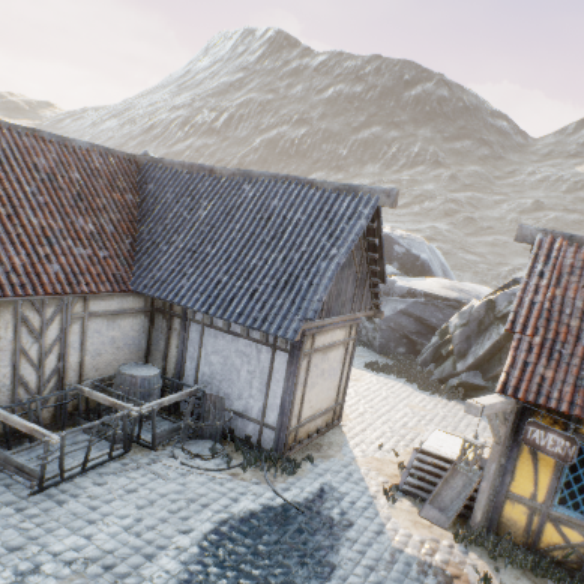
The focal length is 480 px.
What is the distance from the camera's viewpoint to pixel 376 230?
11.3 m

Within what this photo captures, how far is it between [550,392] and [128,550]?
7096 millimetres

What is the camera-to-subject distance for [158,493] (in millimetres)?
8519

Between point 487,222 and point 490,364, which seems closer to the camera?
point 490,364

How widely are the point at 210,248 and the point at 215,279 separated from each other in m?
0.96

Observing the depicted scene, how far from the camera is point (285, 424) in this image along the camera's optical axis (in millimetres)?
10232

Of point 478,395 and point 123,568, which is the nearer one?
point 123,568

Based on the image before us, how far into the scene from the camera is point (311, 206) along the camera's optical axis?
11.0 metres

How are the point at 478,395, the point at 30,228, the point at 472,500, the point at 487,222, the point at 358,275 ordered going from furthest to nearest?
1. the point at 487,222
2. the point at 478,395
3. the point at 358,275
4. the point at 30,228
5. the point at 472,500

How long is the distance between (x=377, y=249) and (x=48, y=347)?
24.3 ft

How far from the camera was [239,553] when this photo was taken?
7.22m

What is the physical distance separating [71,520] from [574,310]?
9244 millimetres

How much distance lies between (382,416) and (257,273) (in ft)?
20.9

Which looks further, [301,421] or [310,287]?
[301,421]

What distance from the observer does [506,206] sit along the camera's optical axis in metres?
74.3

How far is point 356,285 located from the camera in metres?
11.8

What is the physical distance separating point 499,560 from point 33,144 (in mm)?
12813

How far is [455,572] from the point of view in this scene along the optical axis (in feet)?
24.2

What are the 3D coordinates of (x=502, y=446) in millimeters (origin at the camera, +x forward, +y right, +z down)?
(8066, 3755, 2762)

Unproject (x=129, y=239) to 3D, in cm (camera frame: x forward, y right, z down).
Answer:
(1203, -383, -120)

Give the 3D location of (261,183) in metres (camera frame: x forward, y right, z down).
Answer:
(11.97, -0.68, -2.55)

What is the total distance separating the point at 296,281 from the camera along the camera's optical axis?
985 cm

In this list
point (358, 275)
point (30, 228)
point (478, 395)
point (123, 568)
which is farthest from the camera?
point (478, 395)
